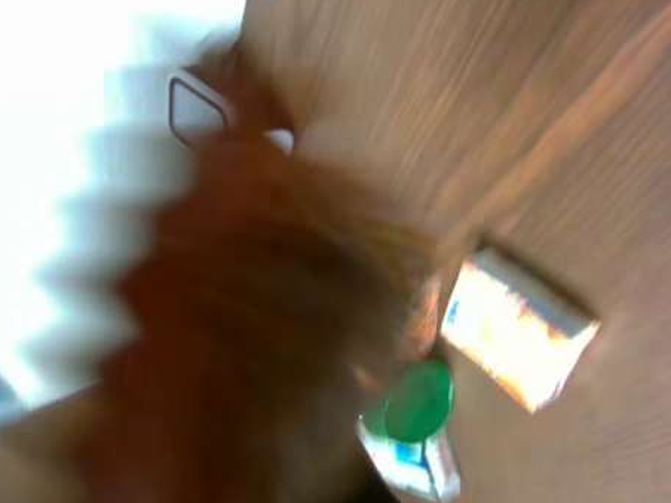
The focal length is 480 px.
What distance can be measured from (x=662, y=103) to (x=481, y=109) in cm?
9.1

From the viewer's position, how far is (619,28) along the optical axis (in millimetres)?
217

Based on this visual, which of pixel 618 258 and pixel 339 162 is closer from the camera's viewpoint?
pixel 618 258

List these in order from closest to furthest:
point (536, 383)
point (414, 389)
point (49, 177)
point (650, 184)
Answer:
point (650, 184), point (536, 383), point (414, 389), point (49, 177)

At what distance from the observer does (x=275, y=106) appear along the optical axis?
0.46 metres

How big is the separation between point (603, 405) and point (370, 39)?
26.9 cm

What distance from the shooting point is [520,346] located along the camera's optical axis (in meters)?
0.27

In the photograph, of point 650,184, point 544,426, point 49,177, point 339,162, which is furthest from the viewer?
point 49,177

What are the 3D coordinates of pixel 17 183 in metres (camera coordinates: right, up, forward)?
(-0.337, 0.073, 0.477)

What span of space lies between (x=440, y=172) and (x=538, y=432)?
6.83 inches

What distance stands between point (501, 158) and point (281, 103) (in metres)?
0.25

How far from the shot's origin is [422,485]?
387 millimetres

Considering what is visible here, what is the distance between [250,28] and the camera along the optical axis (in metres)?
0.47

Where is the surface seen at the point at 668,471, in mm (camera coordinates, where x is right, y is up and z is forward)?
(162, -107, 250)

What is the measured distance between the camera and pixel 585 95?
0.772ft

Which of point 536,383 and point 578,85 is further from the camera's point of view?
point 536,383

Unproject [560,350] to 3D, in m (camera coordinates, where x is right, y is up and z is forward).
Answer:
(0.111, -0.049, 0.250)

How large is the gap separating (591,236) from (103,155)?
1.557 ft

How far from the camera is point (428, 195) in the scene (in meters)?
0.34

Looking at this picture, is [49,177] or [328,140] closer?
[328,140]

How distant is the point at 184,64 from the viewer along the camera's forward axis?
469mm

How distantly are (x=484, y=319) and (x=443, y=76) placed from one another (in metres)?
0.15

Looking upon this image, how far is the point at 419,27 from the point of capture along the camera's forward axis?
0.30 metres
